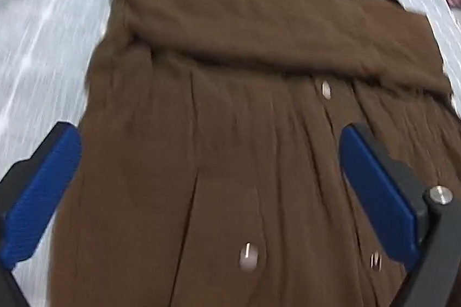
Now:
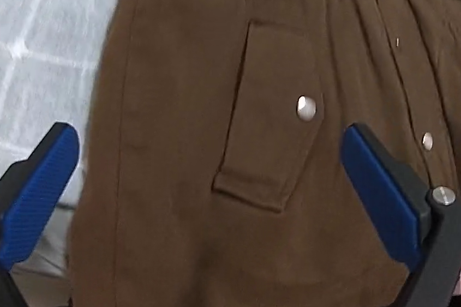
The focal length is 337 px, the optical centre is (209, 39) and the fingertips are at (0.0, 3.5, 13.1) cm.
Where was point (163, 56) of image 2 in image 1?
[113, 221]
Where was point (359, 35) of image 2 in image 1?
[309, 170]
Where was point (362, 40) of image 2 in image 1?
[312, 175]
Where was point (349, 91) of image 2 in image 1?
[294, 233]
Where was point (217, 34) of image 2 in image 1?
[164, 194]
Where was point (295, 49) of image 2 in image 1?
[242, 203]
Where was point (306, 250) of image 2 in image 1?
out of view
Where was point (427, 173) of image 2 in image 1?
[373, 292]
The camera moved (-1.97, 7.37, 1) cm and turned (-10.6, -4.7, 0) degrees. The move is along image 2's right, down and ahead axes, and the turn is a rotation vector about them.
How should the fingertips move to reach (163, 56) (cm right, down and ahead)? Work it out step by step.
In image 1: (113, 221)
Lens distortion: too large to triangulate
Depth ~ 21.5 cm
Right of the camera = (x - centre x) * depth / focal length = (163 - 209) * 21.5 / 337 = -2.9 cm
Down from the camera = (y - centre y) * depth / focal length = (56 - 39) * 21.5 / 337 = 1.1 cm
Offset = (right, down, depth) - fingertips = (-2.9, 1.1, 21.5) - (0.0, 3.5, 13.1) = (-2.9, -2.4, 8.4) cm
Would the fingertips close on that exact spot? no
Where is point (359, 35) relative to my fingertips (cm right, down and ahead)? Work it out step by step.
In image 1: (309, 170)
Lens distortion: too large to triangulate
Depth ~ 28.7 cm
Right of the camera ~ 13.8 cm
Down from the camera ~ -0.3 cm
Offset = (right, down, depth) - fingertips = (13.8, -0.3, 28.7) - (0.0, 3.5, 13.1) = (13.8, -3.8, 15.6) cm
Would the fingertips close on that exact spot? no
